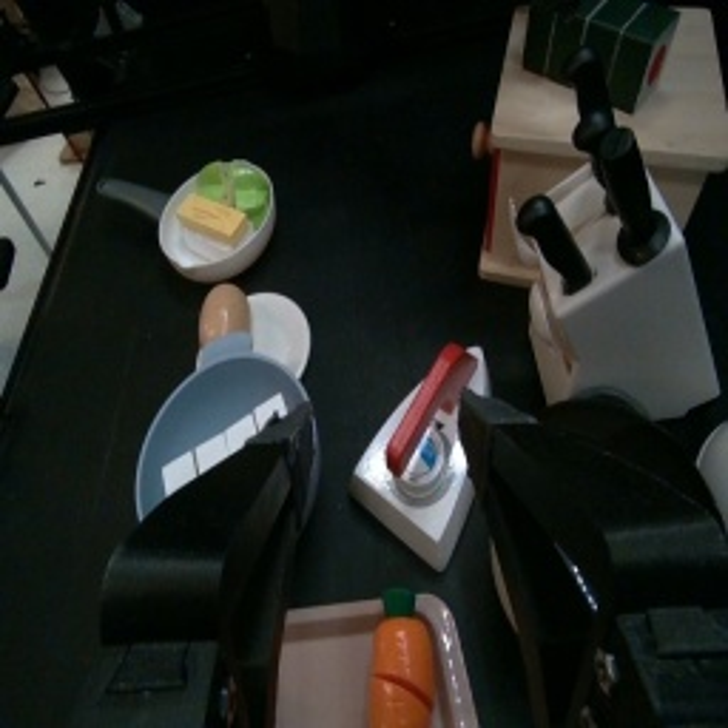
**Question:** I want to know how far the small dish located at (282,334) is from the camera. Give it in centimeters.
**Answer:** 41.7 centimeters

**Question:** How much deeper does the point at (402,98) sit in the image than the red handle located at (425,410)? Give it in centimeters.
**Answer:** 34.3 centimeters

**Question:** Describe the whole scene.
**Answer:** A black gripper reaches over a dark table set with toy kitchen and household items. There are small pans, one of them holding toy food, along with a toy iron, a knife block and a carrot on a pale tray. A wooden box with a dark green block on top stands at the back.

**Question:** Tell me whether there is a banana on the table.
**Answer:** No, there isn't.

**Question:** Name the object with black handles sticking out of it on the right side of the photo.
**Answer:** It is a white knife block holding knives with black handles.

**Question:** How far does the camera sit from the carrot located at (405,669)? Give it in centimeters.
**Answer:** 24.2 centimeters

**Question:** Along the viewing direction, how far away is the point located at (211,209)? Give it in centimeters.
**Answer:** 47.6 centimeters

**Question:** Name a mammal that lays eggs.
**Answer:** The platypus.

